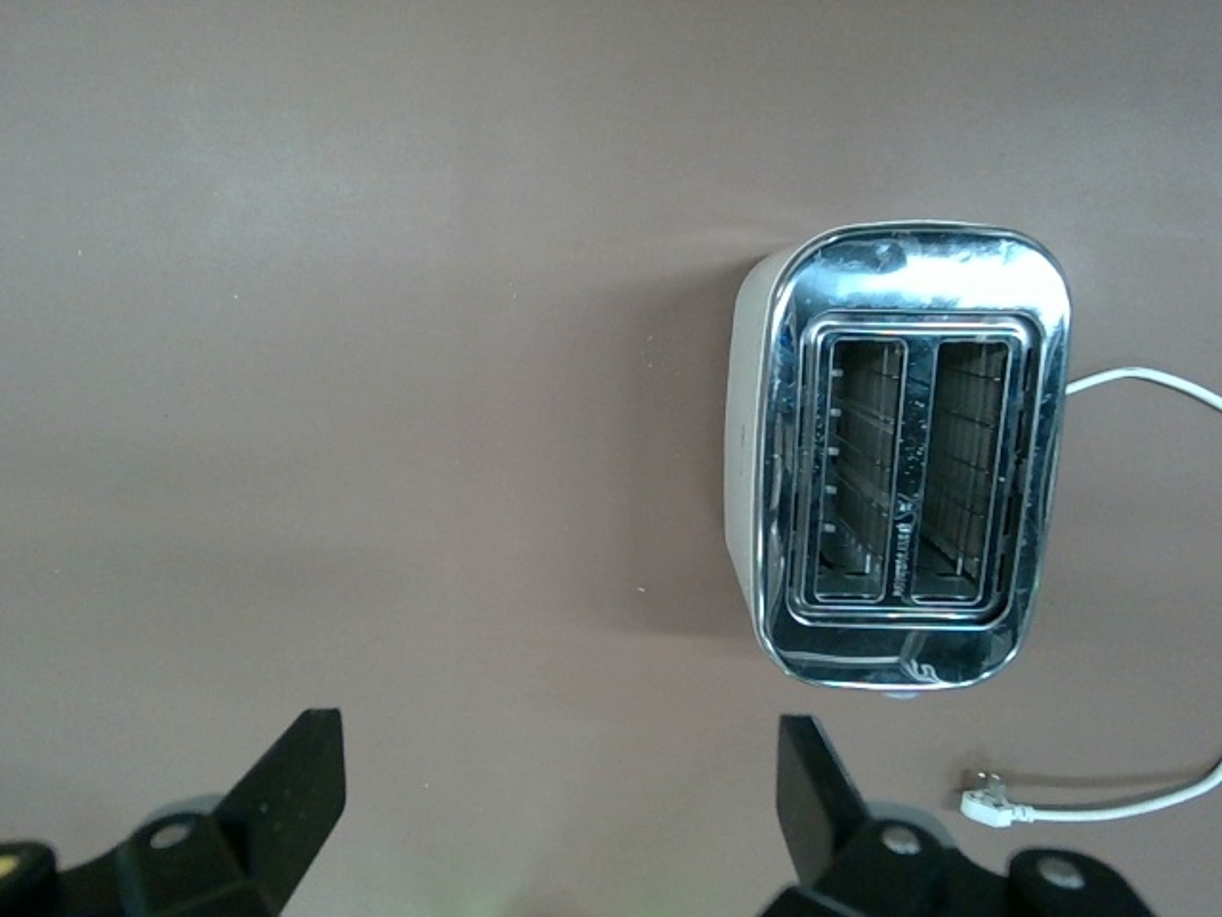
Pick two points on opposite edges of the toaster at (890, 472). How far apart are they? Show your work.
Real span ≈ 24.5 cm
Endpoints: (877, 688), (906, 222)
Apparent span = sqrt((906 - 877)^2 + (688 - 222)^2) = 467 px
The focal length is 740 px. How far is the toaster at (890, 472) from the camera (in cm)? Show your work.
Depth = focal length * real span / apparent span = 740 * 24.5 / 467 = 38.8 cm
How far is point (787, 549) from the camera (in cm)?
39.3
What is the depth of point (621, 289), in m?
0.545
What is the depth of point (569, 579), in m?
0.590
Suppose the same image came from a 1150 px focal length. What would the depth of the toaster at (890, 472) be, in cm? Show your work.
Depth = focal length * real span / apparent span = 1150 * 24.5 / 467 = 60.3 cm
